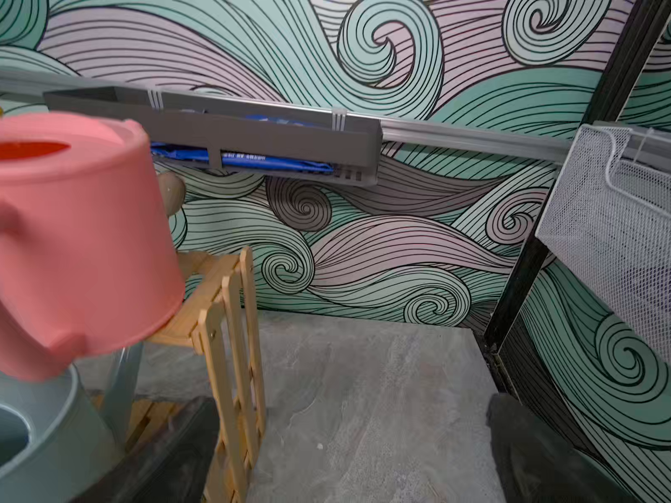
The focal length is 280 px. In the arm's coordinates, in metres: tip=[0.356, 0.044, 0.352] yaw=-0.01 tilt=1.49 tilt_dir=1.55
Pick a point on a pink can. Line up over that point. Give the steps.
Pink can: pixel (68, 244)
Where the gripper would land: below the image
Error right in the image ≈ -0.140 m
Error up in the image ≈ 0.066 m
Image right, in the arm's axes = (cos(yaw), sin(yaw)) = (cos(-0.01), sin(-0.01)) = (1.000, -0.010)
Image up, in the arm's axes = (-sin(yaw), cos(yaw)) = (0.010, 1.000)
Move = error right × image right + error up × image up = -0.140 × (1.000, -0.010) + 0.066 × (0.010, 1.000) = (-0.139, 0.067) m
New position = tip + move = (0.356, 0.044) + (-0.139, 0.067) = (0.217, 0.111) m
Distance to move = √((-0.139)² + 0.067²) = 0.154 m
Already lined up (within 0.02 m)? 0.154 ≥ 0.02, so no
